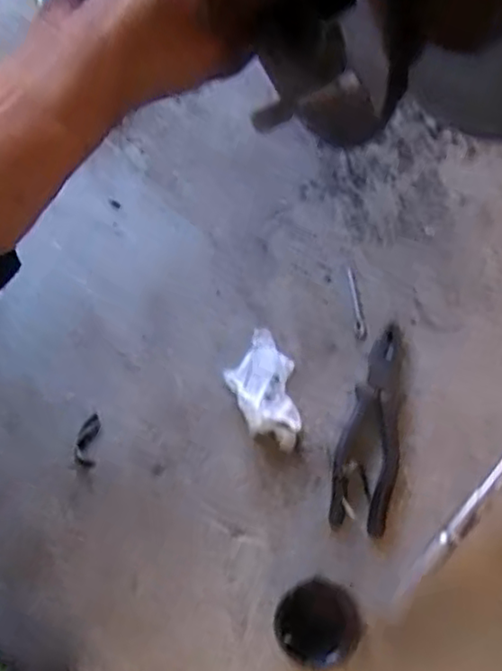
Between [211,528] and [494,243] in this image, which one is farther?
[494,243]

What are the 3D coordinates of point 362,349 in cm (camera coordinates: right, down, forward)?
(10.5, 1.4, 63.0)

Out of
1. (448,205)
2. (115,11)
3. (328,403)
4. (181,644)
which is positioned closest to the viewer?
(115,11)

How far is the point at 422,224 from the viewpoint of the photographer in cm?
67.6

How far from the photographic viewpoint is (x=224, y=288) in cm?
64.7

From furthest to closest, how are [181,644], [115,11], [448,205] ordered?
[448,205] > [181,644] > [115,11]

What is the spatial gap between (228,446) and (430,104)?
0.333 metres

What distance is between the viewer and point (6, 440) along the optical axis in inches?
23.72

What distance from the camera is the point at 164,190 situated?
2.230 ft

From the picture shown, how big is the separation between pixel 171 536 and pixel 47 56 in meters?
0.406

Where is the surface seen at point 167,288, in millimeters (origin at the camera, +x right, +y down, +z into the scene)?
(-80, -44, 650)

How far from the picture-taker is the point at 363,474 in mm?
592

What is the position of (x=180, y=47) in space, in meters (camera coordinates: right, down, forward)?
(-0.032, -0.129, 0.311)

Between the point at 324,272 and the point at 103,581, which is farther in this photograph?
the point at 324,272

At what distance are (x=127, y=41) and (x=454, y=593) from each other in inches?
19.56

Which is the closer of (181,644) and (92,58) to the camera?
(92,58)

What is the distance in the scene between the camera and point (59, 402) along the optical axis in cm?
61.5

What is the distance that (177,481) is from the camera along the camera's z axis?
59.8 centimetres

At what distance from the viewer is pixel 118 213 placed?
26.40 inches

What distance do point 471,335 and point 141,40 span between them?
445mm

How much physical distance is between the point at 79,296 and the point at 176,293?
0.092 meters

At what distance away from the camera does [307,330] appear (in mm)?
638

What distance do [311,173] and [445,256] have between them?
0.518ft
